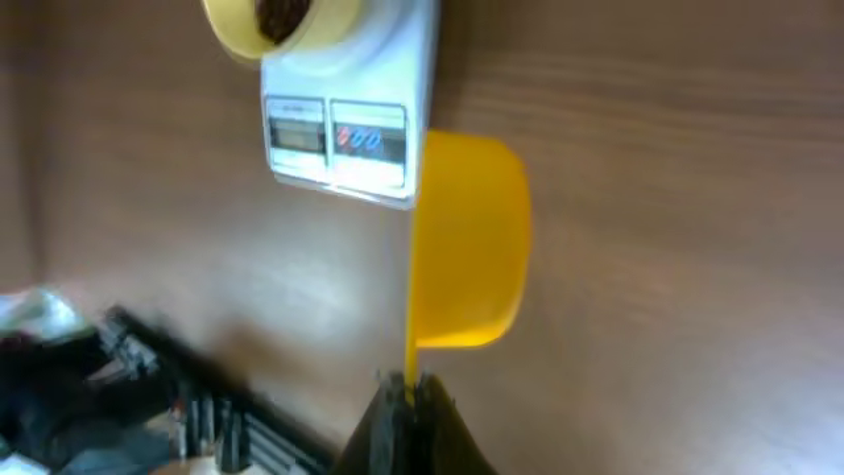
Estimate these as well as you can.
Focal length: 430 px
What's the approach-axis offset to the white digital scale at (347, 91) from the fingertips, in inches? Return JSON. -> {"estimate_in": 9.6}
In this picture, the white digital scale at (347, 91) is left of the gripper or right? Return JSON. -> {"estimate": "left"}
